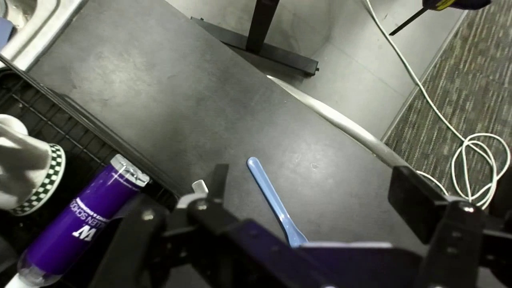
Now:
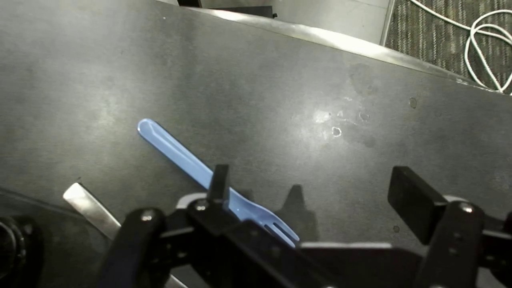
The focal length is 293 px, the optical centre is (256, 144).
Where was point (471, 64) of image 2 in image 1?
[455, 168]
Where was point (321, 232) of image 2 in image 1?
hidden
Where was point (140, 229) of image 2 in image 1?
on the gripper
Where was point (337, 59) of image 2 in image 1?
[375, 163]
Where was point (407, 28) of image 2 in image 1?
[416, 120]
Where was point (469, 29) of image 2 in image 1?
[464, 140]
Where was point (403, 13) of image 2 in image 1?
[417, 107]
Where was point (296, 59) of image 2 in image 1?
[351, 155]
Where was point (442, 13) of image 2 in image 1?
[447, 119]
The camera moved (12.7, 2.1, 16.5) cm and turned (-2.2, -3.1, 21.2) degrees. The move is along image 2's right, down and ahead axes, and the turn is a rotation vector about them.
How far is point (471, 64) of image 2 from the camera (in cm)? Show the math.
In image 1: (455, 168)
Lens distortion: small
With the camera's turn undone = (455, 168) rotated by (2.2, 3.1, -21.2) degrees = (472, 78)
Disparity in y = 78 − 64 = 14 px
Pixels from centre = 78 − 144 = -66 px
Depth = (focal length × move down − pixels from centre × move ahead) ÷ disparity = (293 × 2.1 − (-66) × 16.5) ÷ 14 = (615.3 − (-1089)) ÷ 14 = 1704.3 ÷ 14 = 121.7 cm
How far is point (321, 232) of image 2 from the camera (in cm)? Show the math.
In image 1: hidden, so can't triangulate
Estimated depth ≈ 27.1 cm
